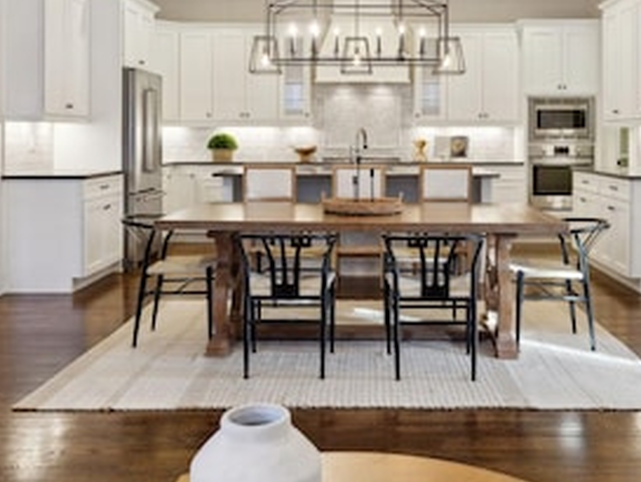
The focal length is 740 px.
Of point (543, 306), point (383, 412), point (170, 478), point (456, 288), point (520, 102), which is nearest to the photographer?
point (170, 478)

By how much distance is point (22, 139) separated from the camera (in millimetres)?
6303

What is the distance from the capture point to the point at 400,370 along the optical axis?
3728 millimetres

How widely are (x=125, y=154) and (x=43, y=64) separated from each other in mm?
1180

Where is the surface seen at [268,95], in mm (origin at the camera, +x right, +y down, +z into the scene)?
(-576, -1673, 8382)

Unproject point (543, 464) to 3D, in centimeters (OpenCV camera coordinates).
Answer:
(80, 78, 273)

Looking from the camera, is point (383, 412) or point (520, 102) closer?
point (383, 412)

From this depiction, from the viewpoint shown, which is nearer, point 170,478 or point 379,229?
point 170,478

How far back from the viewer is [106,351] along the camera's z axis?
4215mm

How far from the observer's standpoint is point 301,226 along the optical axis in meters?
3.73

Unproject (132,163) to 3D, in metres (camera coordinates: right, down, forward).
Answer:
(-1.64, -0.71, 6.64)

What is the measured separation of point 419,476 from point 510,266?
2.56 meters

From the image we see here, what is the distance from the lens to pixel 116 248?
6.52m

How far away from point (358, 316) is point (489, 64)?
4.56 metres

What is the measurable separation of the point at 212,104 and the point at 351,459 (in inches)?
278

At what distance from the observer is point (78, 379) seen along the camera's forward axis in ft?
12.3

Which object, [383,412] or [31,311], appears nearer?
[383,412]

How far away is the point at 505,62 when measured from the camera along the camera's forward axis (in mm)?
8203

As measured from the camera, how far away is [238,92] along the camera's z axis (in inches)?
329

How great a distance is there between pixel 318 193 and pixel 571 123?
11.2 ft

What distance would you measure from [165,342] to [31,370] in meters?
0.72

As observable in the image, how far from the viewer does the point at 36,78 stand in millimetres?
5681

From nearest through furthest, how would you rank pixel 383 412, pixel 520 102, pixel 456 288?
pixel 383 412 < pixel 456 288 < pixel 520 102
